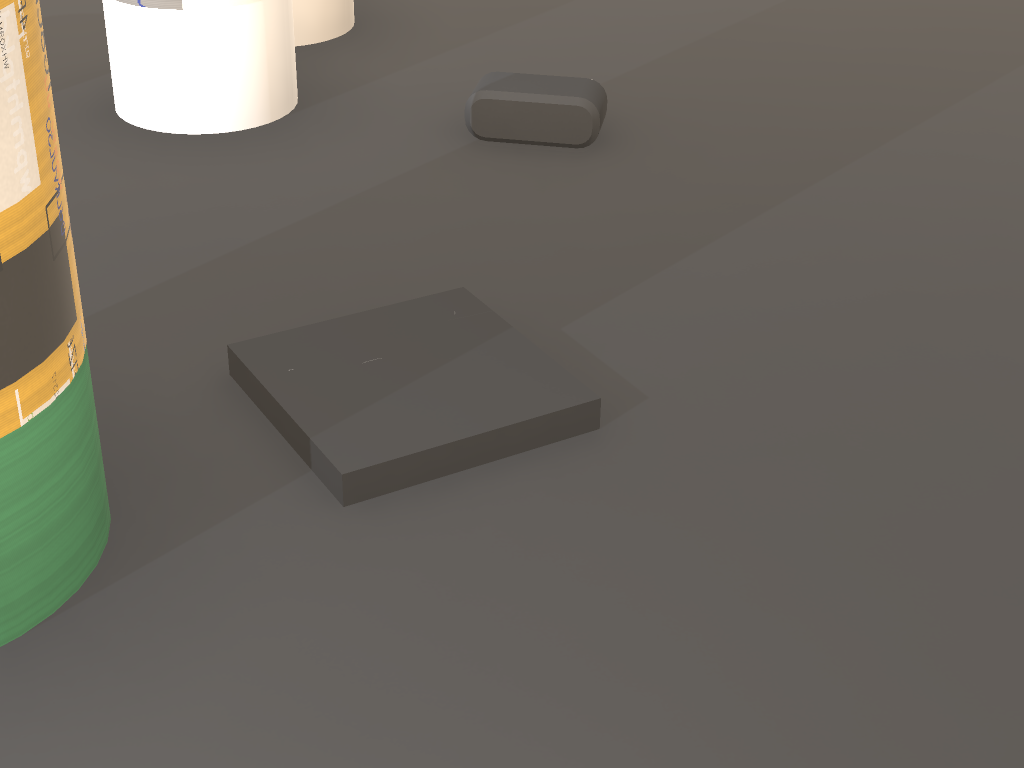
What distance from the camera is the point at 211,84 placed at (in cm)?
48.3

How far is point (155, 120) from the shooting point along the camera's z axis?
490 mm

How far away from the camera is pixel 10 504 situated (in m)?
0.265

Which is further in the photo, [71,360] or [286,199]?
[286,199]

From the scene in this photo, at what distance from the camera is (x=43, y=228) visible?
25.8 cm

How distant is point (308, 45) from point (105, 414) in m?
0.264

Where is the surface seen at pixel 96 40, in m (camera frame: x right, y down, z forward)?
(-0.153, -0.127, 0.572)

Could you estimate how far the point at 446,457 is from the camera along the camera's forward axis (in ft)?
1.052

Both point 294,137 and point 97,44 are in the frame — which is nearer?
point 294,137

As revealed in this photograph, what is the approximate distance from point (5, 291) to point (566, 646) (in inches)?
4.46

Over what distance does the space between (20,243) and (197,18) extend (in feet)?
0.782

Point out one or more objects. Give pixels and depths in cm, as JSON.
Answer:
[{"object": "tile", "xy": [410, 393], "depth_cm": 33.6}]

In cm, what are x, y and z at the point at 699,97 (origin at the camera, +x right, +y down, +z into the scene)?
(6.4, -9.8, 52.7)

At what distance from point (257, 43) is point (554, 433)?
21.1 cm

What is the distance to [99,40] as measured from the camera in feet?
1.876

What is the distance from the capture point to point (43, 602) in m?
0.279

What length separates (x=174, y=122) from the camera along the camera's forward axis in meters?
0.489

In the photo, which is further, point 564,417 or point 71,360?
point 564,417
